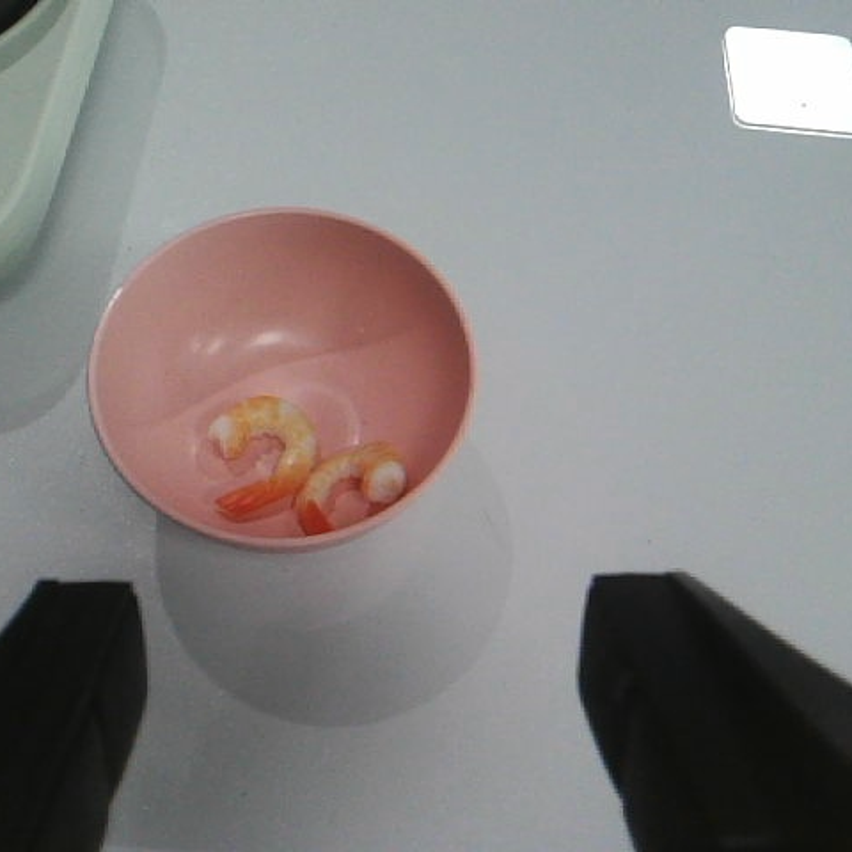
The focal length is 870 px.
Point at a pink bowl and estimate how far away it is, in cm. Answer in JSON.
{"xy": [300, 306], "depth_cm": 35.5}
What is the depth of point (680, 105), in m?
0.443
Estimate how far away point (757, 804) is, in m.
0.078
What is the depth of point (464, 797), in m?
0.299
